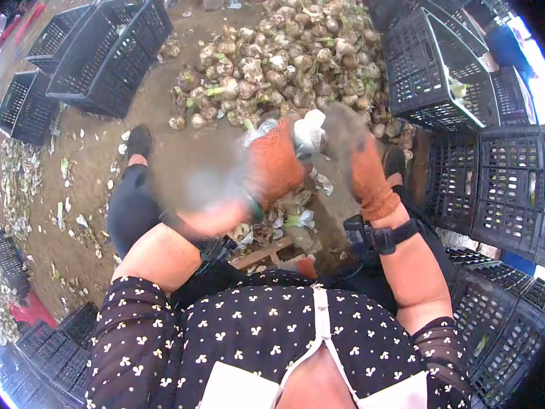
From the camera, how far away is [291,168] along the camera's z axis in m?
0.26

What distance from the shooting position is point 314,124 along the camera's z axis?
0.26m

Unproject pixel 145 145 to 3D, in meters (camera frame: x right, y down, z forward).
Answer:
(-0.405, -0.190, 0.562)

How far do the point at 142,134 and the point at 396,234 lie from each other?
0.71 meters

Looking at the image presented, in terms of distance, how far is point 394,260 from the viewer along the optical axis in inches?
9.44

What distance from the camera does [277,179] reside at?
251 mm

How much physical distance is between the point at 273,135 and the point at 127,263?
0.23 metres

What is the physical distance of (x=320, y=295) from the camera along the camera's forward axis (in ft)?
0.72

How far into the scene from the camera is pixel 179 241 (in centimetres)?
21.4

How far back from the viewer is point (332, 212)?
2.095ft

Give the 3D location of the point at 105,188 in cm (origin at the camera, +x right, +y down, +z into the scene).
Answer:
(-58.8, -5.5, 56.4)

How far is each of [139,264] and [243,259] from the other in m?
0.44

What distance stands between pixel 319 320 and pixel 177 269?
164 mm

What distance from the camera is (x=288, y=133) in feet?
0.85

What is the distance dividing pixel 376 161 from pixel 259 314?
21.6 cm

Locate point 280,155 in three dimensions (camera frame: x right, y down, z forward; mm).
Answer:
(10, -60, 251)

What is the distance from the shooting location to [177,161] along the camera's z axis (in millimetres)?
603
